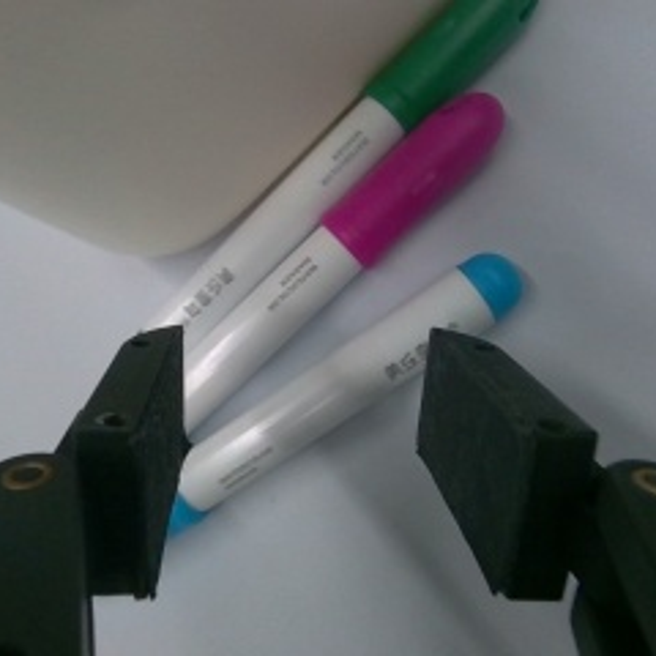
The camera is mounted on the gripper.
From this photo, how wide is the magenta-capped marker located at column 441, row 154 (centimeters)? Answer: 1.5 centimetres
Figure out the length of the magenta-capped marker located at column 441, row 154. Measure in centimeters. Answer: 4.6 centimetres
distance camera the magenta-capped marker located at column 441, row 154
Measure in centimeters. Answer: 13.5 centimetres
